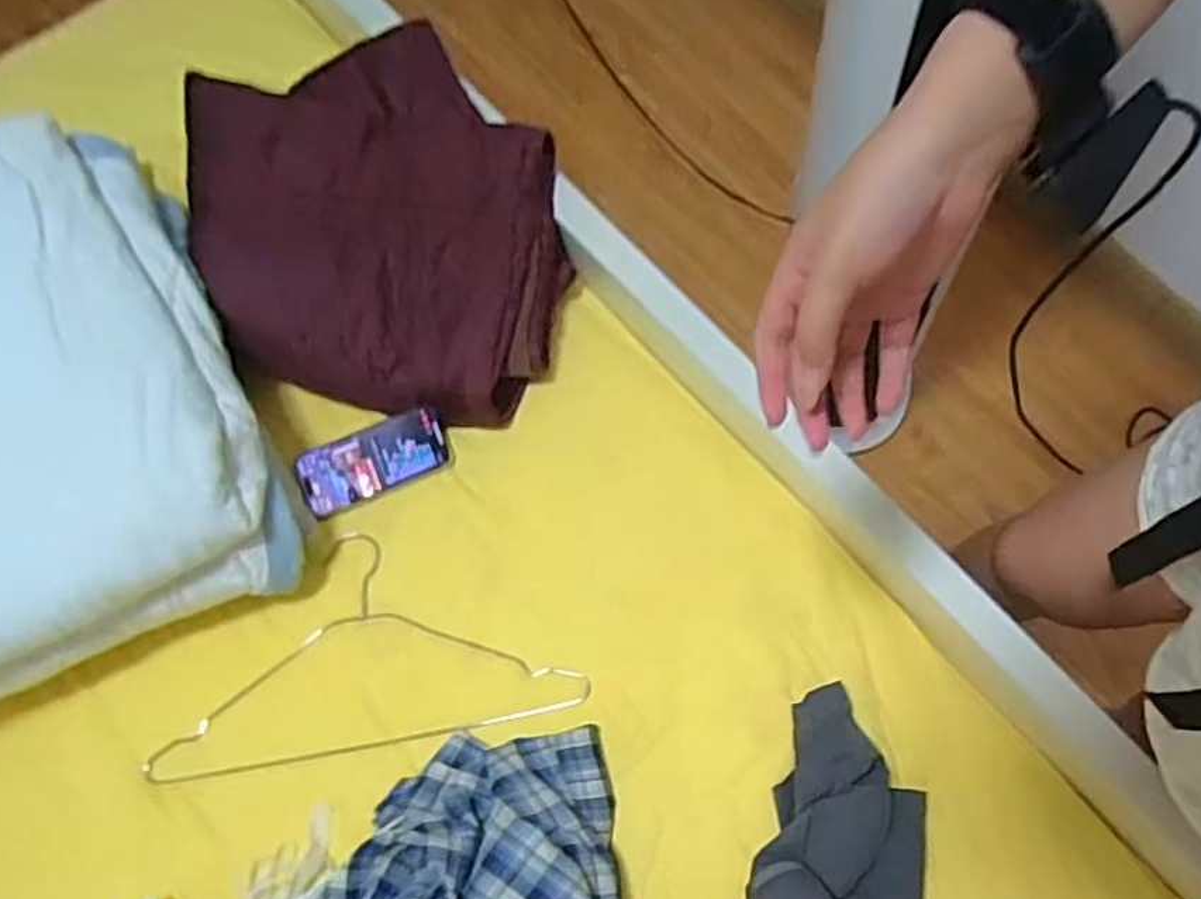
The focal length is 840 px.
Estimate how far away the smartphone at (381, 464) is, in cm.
80.8
